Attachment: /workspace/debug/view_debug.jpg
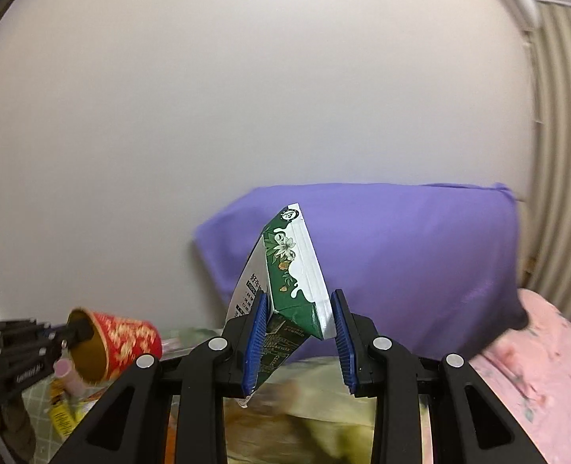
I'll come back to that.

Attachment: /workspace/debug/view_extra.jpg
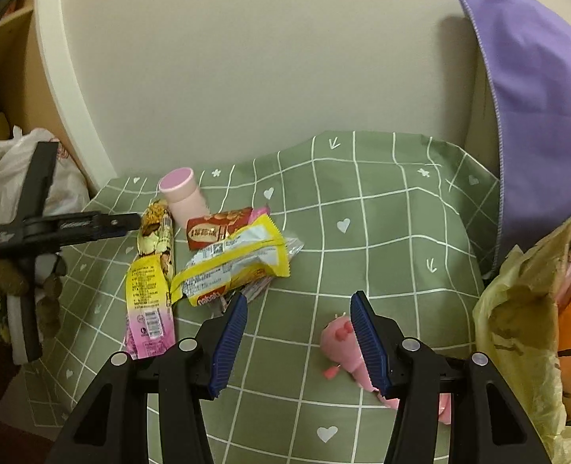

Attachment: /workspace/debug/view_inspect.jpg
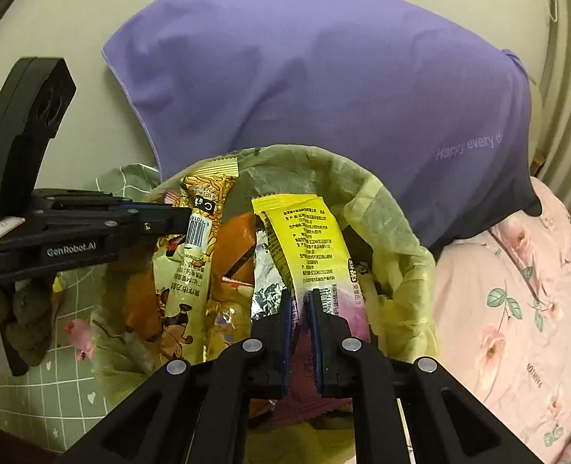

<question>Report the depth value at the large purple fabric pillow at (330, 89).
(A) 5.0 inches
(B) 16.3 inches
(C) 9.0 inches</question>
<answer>C</answer>
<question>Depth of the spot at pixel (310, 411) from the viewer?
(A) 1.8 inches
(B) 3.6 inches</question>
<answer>B</answer>
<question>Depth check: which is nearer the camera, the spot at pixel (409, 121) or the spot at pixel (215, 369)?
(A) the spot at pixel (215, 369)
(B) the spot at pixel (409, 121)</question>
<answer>A</answer>
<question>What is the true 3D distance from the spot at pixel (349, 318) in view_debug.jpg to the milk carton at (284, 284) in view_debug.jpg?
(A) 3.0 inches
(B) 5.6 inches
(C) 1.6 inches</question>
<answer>C</answer>
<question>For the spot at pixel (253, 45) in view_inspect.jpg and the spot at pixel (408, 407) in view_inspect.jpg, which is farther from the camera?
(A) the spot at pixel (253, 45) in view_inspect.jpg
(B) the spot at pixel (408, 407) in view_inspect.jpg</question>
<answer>A</answer>
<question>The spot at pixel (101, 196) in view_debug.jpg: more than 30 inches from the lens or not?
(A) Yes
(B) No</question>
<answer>B</answer>
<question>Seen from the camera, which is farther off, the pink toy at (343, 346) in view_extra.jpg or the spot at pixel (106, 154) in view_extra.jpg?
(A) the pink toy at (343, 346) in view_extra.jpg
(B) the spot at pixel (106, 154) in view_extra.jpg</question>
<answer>B</answer>
